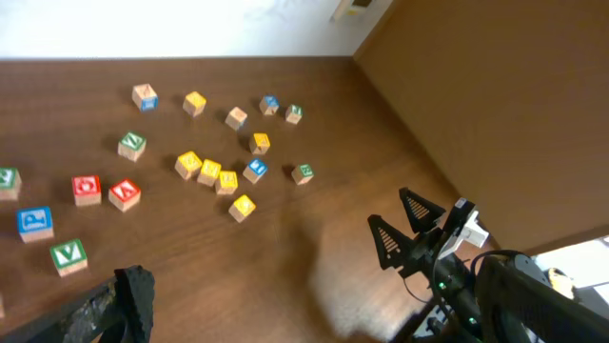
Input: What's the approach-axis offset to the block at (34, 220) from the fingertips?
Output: Around 24.1 cm to go.
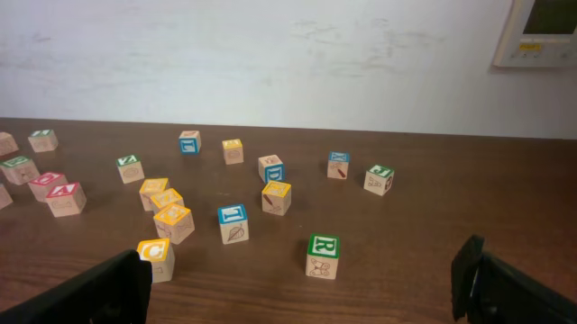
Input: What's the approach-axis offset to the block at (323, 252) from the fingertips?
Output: Around 15.0 cm to go.
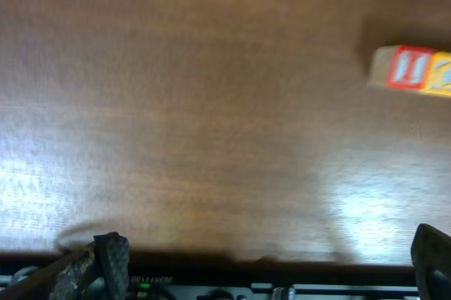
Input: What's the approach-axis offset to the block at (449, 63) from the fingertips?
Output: Around 14.2 cm to go.
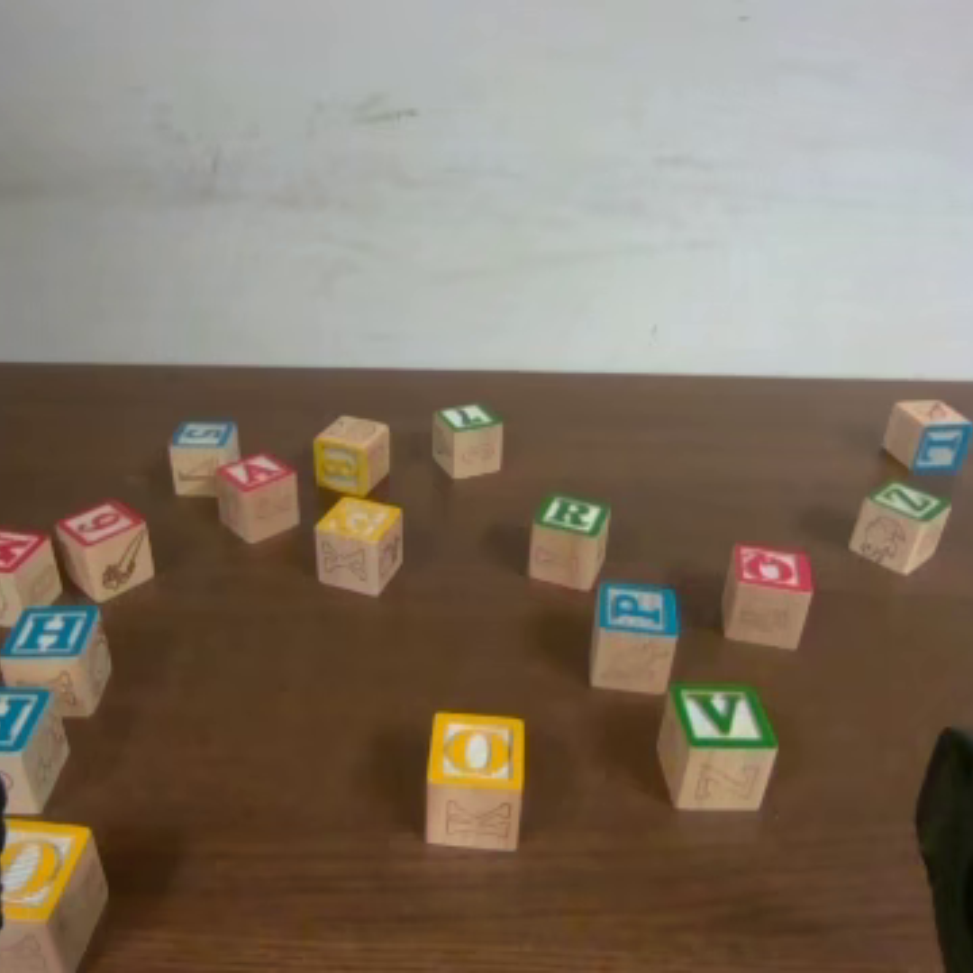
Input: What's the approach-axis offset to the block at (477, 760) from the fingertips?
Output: Around 14.4 cm to go.
